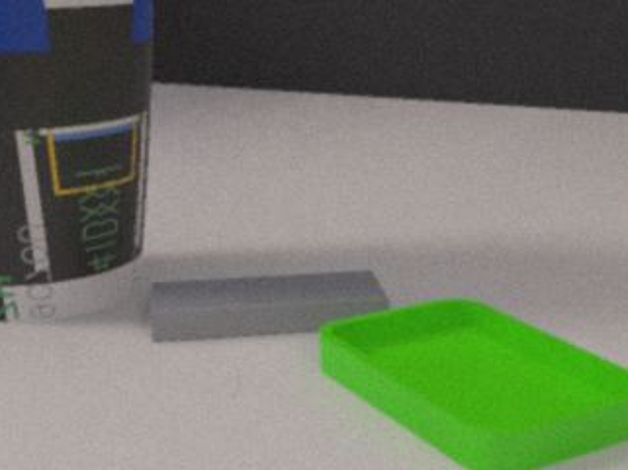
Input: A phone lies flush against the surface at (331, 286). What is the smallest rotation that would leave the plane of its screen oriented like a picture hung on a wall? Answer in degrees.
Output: 90°
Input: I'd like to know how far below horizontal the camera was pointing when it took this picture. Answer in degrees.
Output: 15°
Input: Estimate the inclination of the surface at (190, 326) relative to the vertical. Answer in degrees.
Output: 0°
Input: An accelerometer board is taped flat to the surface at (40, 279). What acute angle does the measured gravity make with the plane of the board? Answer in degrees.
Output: 9°
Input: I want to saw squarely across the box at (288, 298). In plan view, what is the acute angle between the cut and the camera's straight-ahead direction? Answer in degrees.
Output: 7°
